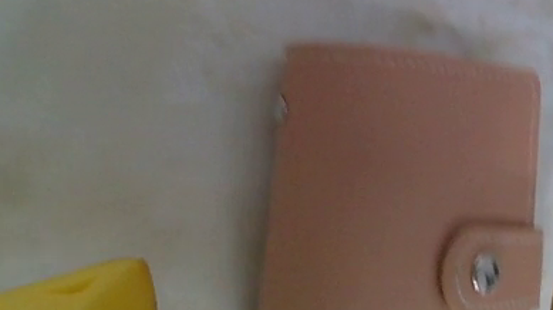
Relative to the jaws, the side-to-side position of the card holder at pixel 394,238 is 0.9 cm right.
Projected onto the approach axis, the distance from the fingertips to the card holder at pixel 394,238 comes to 3.0 cm.
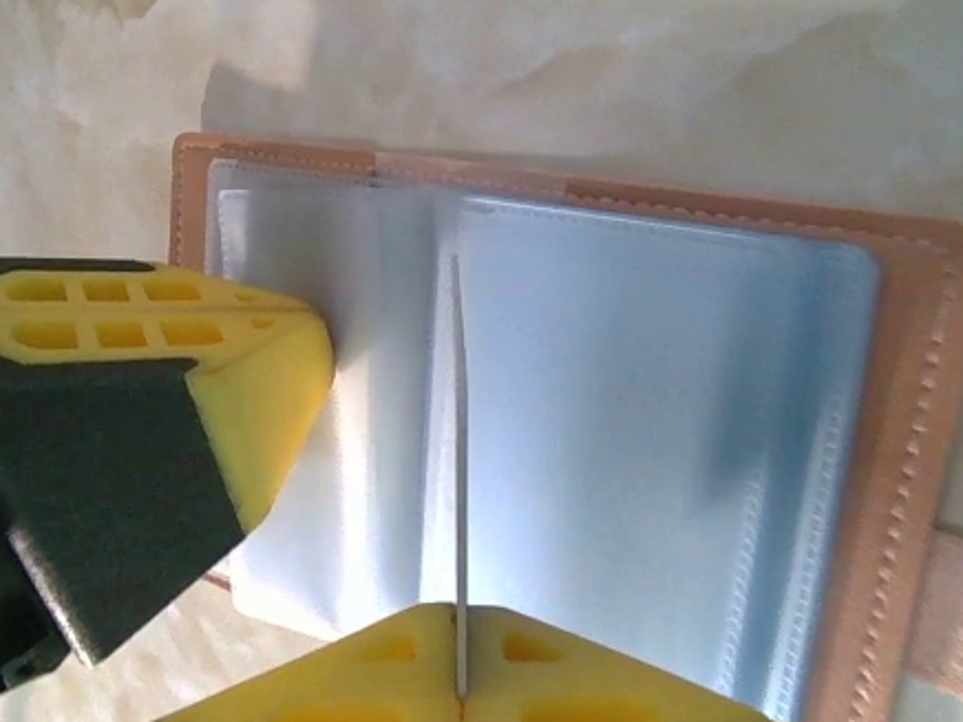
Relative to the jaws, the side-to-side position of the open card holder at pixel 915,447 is 6.0 cm right.
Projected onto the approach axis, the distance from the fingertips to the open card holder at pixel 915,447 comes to 2.6 cm.
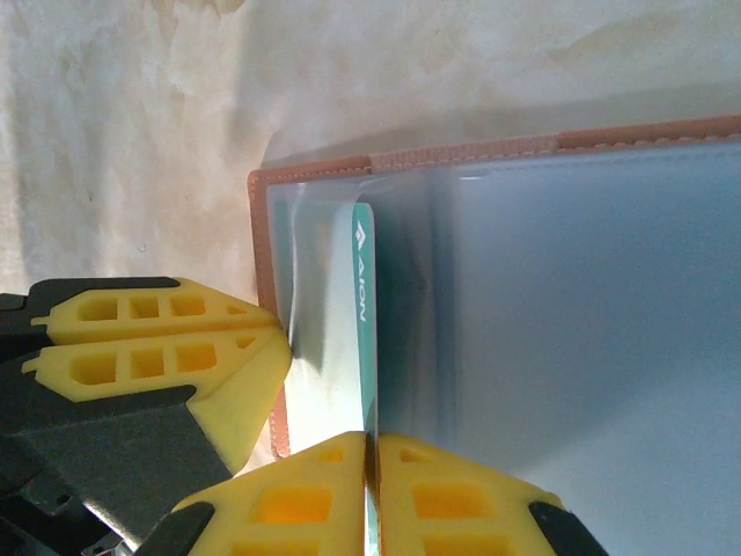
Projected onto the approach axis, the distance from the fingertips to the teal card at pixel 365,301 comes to 1.6 cm.
